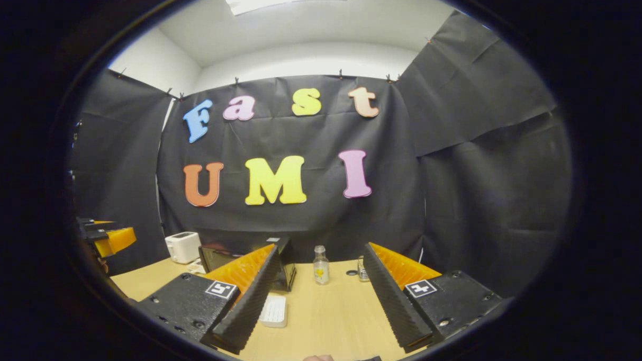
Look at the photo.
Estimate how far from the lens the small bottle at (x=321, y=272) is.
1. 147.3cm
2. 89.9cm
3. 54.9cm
3.
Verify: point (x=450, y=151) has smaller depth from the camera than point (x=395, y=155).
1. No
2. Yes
2.
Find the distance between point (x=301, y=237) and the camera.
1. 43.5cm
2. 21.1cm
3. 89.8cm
3.
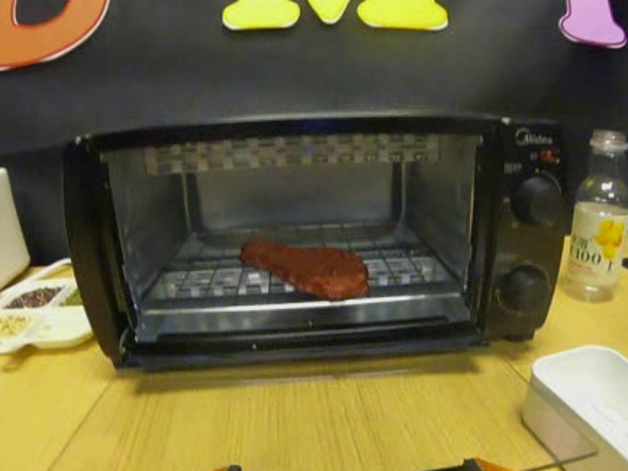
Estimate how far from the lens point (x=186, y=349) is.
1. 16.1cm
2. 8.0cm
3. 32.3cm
3.
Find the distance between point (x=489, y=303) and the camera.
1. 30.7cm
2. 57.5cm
1.
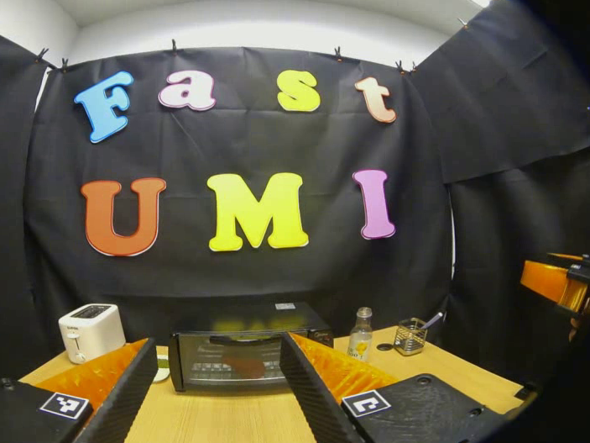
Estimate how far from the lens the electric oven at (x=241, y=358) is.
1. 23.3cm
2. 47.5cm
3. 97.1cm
2.
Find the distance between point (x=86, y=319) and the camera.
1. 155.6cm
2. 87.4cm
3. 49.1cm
3.
